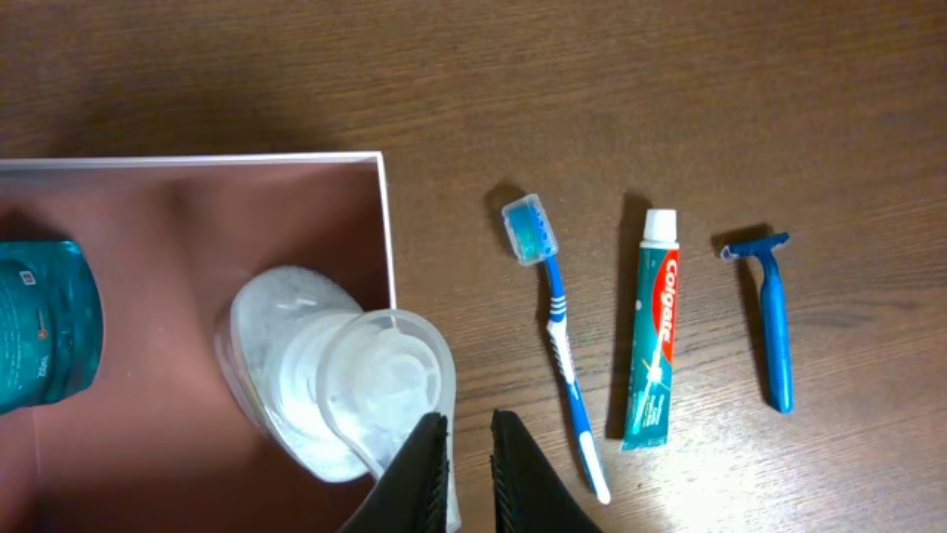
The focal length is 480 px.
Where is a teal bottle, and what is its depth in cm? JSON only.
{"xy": [51, 304], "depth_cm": 21.3}
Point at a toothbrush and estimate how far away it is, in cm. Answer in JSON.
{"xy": [524, 215], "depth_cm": 26.8}
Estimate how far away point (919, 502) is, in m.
0.329
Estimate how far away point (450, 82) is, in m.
0.274
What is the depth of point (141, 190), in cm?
25.0
